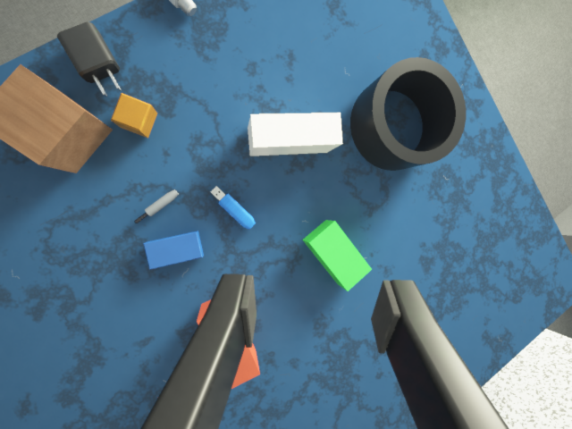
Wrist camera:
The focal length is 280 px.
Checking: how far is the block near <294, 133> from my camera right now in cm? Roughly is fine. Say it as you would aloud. Twenty-five centimetres.
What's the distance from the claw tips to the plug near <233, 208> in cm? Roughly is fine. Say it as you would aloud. Eighteen centimetres.
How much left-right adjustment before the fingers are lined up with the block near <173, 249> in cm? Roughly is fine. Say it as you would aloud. Left twelve centimetres.
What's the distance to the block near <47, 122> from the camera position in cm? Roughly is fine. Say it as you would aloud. Twenty centimetres.
